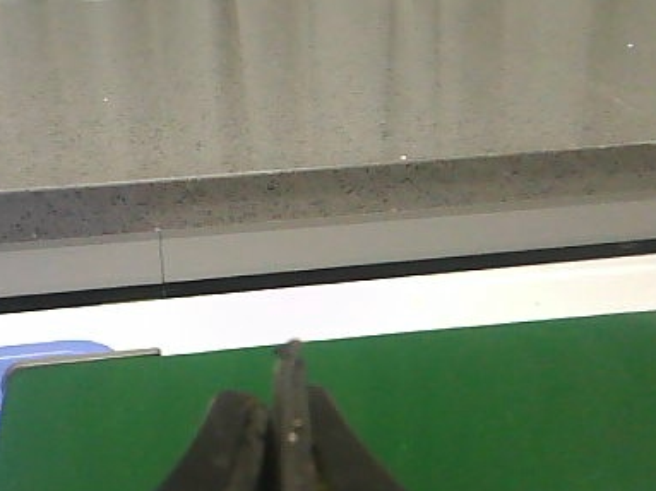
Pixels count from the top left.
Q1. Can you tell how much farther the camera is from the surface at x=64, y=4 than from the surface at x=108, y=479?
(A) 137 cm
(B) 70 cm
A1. (B)

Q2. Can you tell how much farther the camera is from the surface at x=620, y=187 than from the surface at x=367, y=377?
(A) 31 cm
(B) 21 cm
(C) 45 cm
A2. (B)

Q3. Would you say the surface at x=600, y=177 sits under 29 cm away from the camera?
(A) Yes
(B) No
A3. (B)

